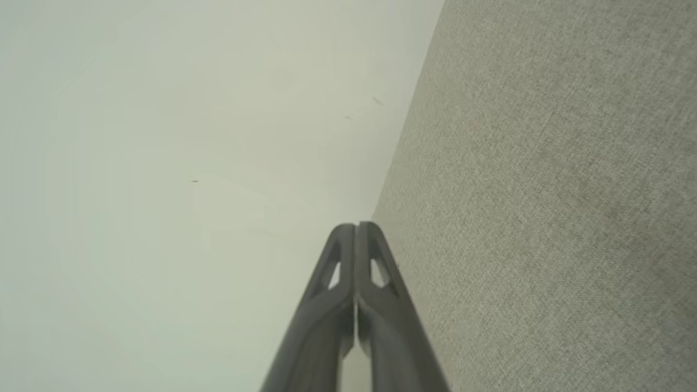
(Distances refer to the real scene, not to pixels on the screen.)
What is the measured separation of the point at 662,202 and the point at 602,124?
1.86 inches

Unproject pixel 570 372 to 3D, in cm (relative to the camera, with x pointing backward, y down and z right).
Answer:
(-16.0, 7.3, 9.2)

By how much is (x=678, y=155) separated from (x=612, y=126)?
0.114 feet

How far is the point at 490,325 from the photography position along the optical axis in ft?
0.712

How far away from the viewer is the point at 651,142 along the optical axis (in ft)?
0.485

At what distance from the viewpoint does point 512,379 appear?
190 mm

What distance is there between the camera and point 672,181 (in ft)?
0.449

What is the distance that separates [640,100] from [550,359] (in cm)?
11.3

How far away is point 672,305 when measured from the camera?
12.7 cm

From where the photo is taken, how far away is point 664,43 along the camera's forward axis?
0.151m

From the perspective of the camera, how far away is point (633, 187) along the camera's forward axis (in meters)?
0.151

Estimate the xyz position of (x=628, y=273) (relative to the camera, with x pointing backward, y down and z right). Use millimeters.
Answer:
(-145, 29, 104)

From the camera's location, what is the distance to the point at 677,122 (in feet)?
0.460

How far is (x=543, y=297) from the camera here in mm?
183

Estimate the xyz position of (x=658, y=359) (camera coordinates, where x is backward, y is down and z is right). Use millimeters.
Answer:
(-127, 55, 104)

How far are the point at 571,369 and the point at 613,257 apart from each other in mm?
49
